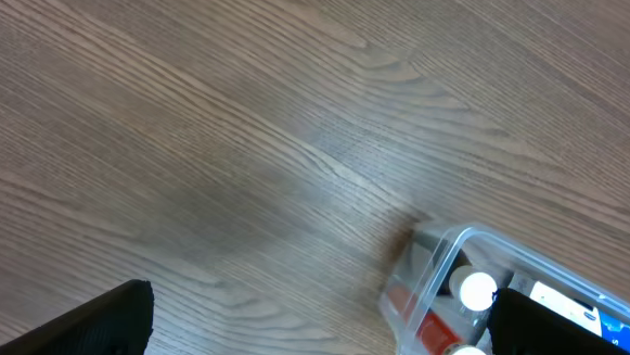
The spot at (438, 18) nearer to the lens than the spot at (142, 328)? Write 1 for yes and 0 for no.
0
Distance of the spot at (529, 200) from the lens?
About 38.9 cm
How much greater is the camera distance to the spot at (167, 188) than to the spot at (455, 306)?
About 5.6 cm
Can you tell how far the spot at (320, 35) is from the camera?
About 35.4 cm
